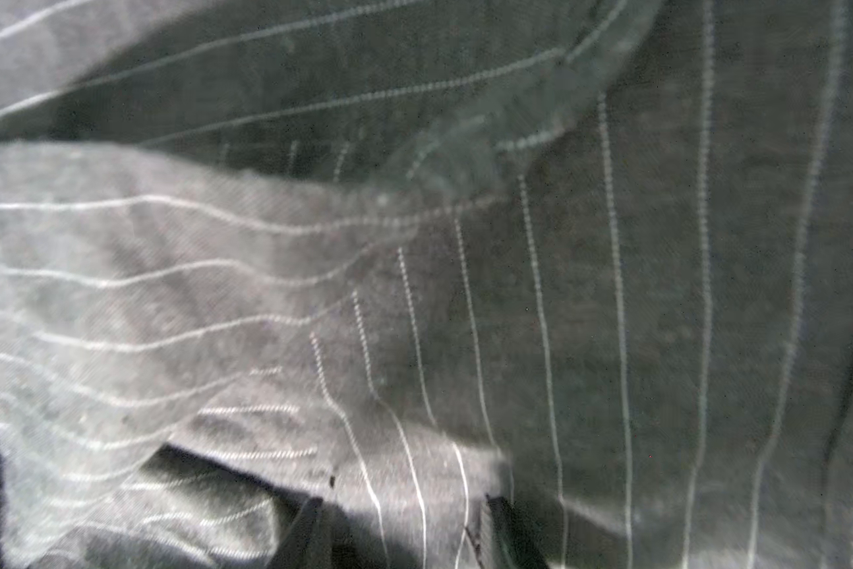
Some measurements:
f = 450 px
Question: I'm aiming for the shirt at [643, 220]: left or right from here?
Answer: Right!

